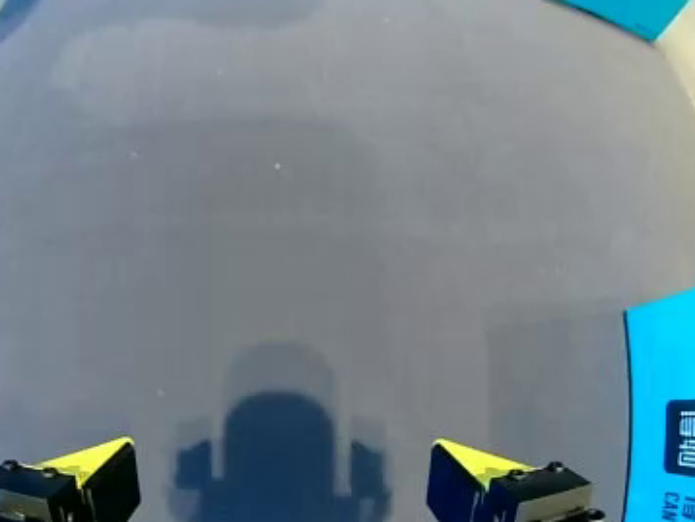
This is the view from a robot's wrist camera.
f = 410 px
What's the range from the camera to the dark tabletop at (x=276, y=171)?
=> 27.8 cm
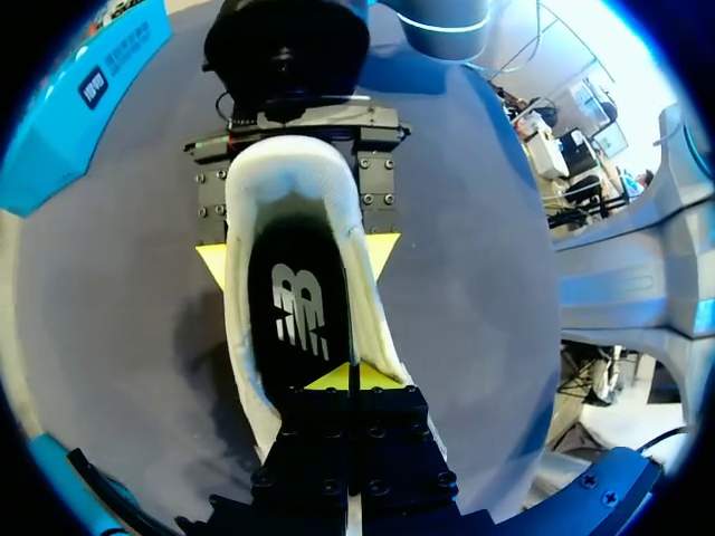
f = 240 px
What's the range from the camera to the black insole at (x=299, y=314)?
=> 12.5 cm
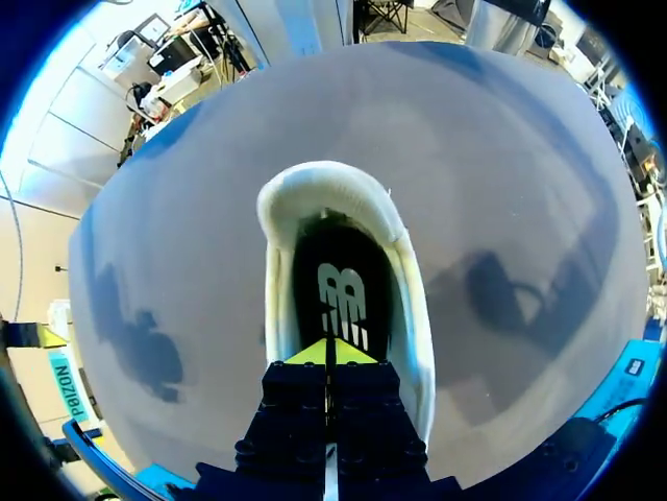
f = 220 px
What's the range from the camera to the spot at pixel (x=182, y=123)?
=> 23.2 cm
